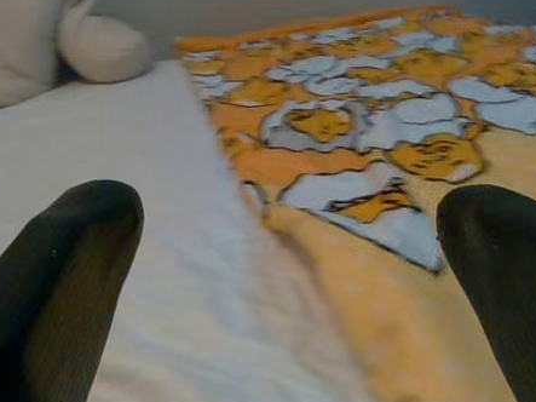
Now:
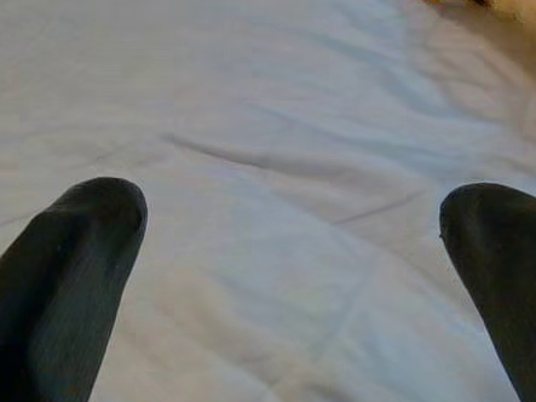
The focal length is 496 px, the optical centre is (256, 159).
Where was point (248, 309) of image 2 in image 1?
out of view
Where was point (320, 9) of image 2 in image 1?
[185, 227]
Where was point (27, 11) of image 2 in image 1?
out of view
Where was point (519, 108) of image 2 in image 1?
[304, 336]
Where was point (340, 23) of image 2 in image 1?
[196, 242]
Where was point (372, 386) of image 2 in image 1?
out of view
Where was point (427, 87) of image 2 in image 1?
[241, 308]
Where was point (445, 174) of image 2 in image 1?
[224, 392]
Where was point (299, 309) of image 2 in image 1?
out of view
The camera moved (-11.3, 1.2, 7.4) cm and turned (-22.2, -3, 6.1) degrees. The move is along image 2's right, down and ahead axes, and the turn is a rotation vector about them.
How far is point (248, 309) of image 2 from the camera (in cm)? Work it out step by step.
Match in image 1: out of view, so can't triangulate
Estimated depth ~ 29.2 cm
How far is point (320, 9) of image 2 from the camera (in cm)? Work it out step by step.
Match in image 1: (185, 227)
Lens distortion: small
Corrected for the turn = (185, 227) rotated by (22.2, 3, -6.1) degrees = (208, 38)
Shift in x = 208 - 320 = -112 px
Pixels from centre = 208 - 256 = -48 px
Depth = (focal length * move right - pixels from centre * move ahead) / shift = (496 * (-11.3) - (-48) * 7.4) / (-112) = (-5604.8 - (-355.2)) / (-112) = -5249.6 / (-112) = 46.9 cm
